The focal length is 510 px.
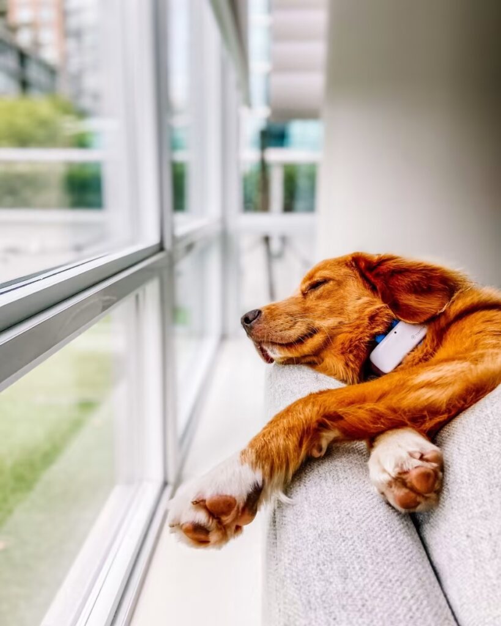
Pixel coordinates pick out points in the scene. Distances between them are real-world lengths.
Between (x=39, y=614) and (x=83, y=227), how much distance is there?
195 inches

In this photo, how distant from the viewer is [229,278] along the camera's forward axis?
173 centimetres

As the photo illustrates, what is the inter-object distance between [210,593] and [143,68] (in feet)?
4.11

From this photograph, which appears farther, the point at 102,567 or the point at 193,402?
the point at 193,402

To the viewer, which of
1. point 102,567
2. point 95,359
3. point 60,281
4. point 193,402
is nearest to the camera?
point 60,281

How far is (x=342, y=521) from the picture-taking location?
0.50 meters

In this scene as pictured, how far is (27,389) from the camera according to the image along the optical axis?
3.23m

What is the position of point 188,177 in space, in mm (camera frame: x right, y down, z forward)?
(-367, -805, 3025)

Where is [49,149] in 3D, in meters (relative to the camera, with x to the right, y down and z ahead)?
(-2.10, -1.71, 5.31)

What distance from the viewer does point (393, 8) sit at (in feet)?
3.11

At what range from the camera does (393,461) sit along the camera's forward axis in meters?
0.49

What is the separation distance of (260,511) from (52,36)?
239 inches

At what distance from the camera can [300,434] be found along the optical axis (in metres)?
0.53

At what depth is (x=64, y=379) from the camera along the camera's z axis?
11.4 feet

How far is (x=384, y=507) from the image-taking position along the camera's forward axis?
51cm

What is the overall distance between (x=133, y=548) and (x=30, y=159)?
16.9 ft

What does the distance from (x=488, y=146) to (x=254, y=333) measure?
0.58 m

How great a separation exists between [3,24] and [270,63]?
3.29 meters

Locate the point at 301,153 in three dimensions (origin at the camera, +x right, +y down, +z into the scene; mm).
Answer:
(124, -385, 1225)

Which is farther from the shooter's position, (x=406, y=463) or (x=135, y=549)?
(x=135, y=549)

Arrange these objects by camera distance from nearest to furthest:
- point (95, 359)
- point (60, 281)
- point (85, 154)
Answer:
point (60, 281) < point (95, 359) < point (85, 154)

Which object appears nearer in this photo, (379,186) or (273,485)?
(273,485)

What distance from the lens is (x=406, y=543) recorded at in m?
0.49
